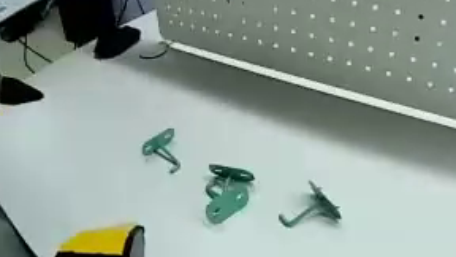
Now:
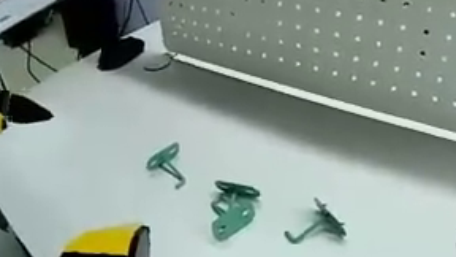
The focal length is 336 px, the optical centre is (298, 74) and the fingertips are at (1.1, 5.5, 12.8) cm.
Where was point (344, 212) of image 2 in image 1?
[339, 196]
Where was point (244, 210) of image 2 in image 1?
[238, 193]
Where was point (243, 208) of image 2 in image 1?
[237, 192]
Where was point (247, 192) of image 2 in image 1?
[242, 176]
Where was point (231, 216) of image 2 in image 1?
[226, 200]
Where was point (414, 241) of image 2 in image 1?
[410, 227]
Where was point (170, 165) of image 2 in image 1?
[165, 150]
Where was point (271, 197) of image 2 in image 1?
[265, 181]
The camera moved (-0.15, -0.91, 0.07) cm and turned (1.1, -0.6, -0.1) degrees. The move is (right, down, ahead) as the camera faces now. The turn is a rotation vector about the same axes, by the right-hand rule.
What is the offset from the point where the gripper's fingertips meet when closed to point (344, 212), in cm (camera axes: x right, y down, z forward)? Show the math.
In image 1: (339, 196)
Lens distortion: too large to triangulate
Estimated depth ≈ 29.0 cm
Right of the camera ≈ 4.3 cm
Down from the camera ≈ 12.7 cm
Offset = (right, down, depth) − fingertips = (4.3, 12.7, 29.0) − (1.1, 5.5, 12.8) = (3.2, 7.2, 16.2) cm
Would closing now pinch that exact spot? no
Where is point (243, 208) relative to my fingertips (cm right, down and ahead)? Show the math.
In image 1: (237, 192)
Lens distortion: too large to triangulate
Estimated depth ≈ 27.7 cm
Right of the camera ≈ -4.9 cm
Down from the camera ≈ 11.9 cm
Offset = (right, down, depth) − fingertips = (-4.9, 11.9, 27.7) − (1.1, 5.5, 12.8) = (-6.0, 6.4, 14.9) cm
Would closing now pinch that exact spot? no
